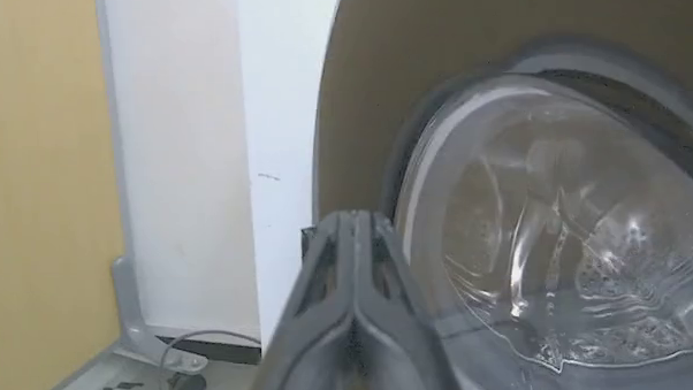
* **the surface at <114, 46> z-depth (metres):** 1.060
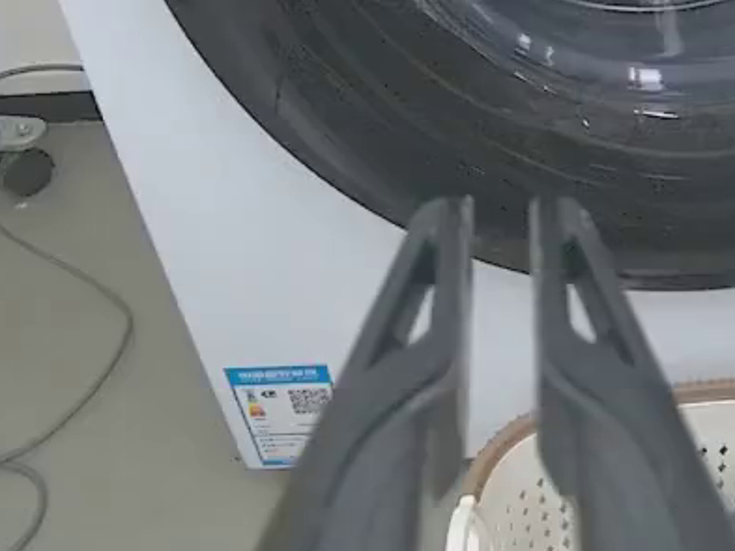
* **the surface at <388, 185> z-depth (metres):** 0.459
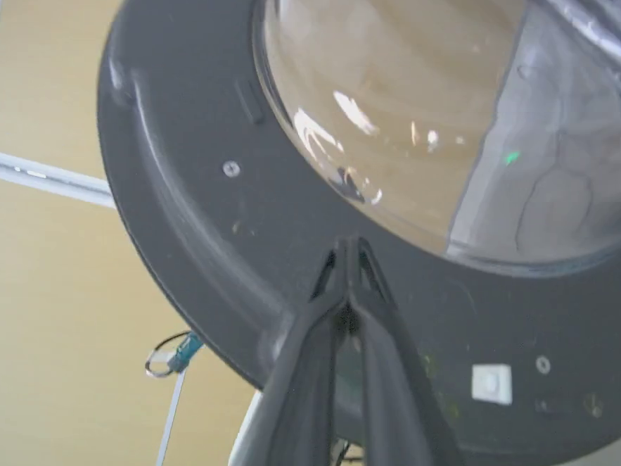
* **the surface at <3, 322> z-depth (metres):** 1.009
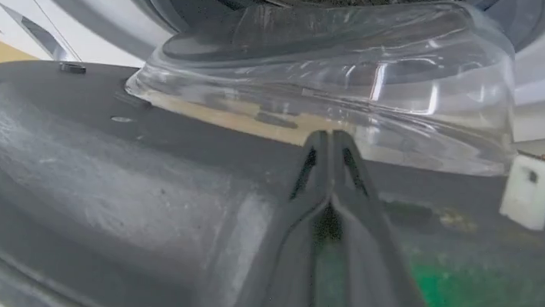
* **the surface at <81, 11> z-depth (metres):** 0.336
